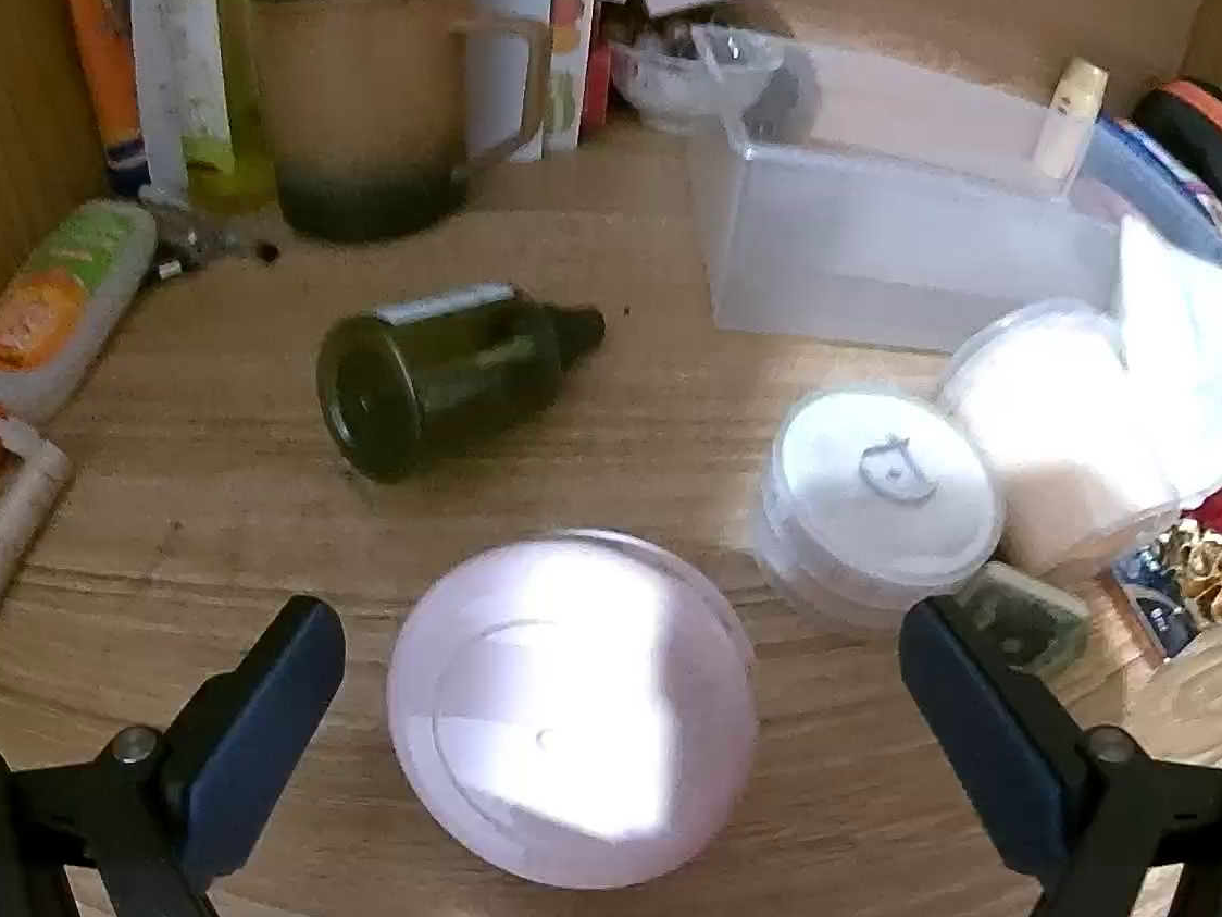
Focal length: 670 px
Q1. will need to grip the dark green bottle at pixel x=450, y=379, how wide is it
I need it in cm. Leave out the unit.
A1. 3.9

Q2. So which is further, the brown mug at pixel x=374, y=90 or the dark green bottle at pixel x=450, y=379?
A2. brown mug

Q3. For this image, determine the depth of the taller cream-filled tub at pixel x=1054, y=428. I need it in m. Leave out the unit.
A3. 0.139

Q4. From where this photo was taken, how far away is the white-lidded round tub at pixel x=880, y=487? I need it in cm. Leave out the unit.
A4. 14.9

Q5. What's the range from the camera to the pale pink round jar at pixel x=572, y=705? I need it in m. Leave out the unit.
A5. 0.093

